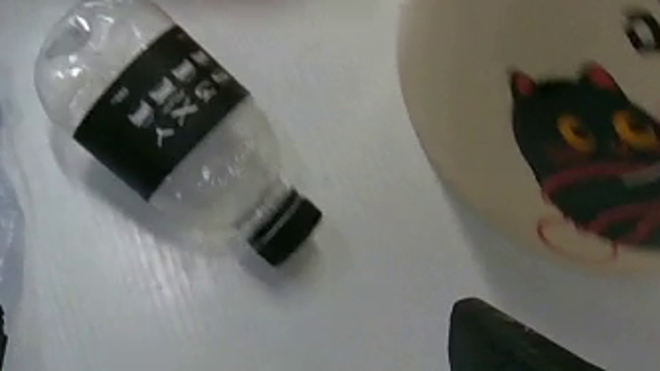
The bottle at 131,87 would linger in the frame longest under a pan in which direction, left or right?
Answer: Left.
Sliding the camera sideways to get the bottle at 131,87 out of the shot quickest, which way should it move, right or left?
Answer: Right.
